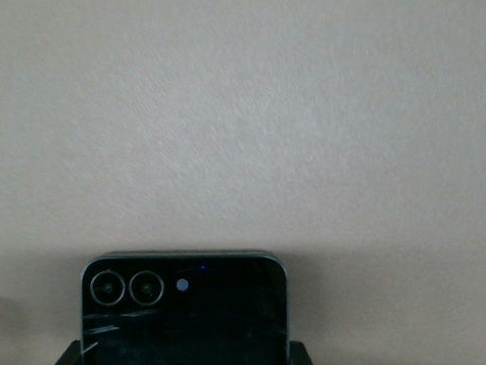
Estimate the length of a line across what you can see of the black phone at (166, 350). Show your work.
Physical span ~ 7.0 cm
Edges: (82, 351), (288, 349)
Span in pixels = sqrt((288 - 82)**2 + (351 - 349)**2) = 206 px
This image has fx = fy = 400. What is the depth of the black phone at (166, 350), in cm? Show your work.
Distance = focal length * physical span / span in pixels = 400 * 7.0 / 206 = 13.6 cm
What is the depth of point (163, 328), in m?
0.13
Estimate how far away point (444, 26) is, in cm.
14.4
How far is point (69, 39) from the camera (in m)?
0.15
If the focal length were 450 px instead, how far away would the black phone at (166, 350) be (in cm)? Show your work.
Distance = focal length * physical span / span in pixels = 450 * 7.0 / 206 = 15.3 cm
